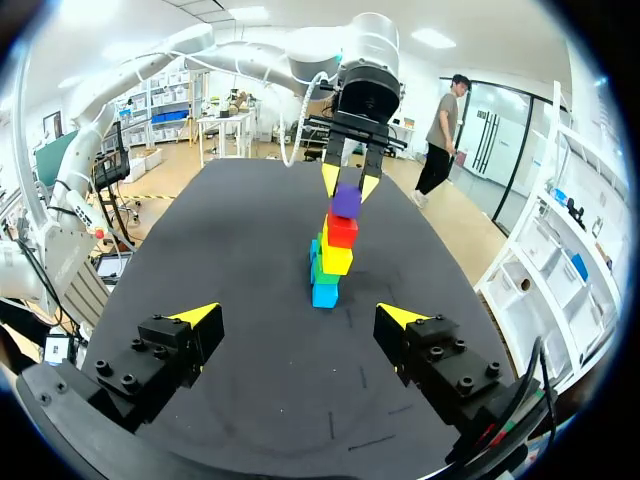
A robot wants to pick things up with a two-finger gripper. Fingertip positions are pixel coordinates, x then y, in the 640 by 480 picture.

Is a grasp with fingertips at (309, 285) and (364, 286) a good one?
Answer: No

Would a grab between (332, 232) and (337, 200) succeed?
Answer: Yes

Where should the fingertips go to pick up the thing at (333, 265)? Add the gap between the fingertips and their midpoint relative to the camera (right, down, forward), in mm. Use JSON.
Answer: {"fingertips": [[315, 211], [368, 224]], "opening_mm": 66, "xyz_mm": [43, -19, 250]}

